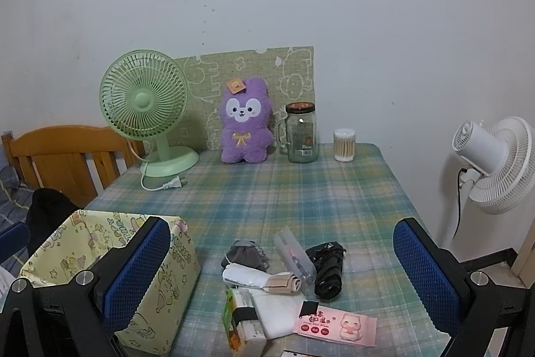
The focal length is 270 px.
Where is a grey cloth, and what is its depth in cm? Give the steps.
Position in the image: (247, 256)
Edge pixels: (225, 253), (267, 257)
Apparent span = sqrt((267 - 225)**2 + (257 - 253)**2) = 42 px
Actual span ~ 5.6 cm
Depth = focal length * actual span / apparent span = 270 * 5.6 / 42 = 36.0 cm
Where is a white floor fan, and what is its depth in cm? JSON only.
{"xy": [498, 165], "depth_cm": 55.2}
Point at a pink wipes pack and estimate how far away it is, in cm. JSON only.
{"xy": [335, 323], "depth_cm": 24.0}
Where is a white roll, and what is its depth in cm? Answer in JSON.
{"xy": [259, 277], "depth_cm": 28.5}
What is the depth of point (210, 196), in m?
0.554
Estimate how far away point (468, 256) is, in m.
0.927
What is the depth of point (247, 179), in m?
0.612
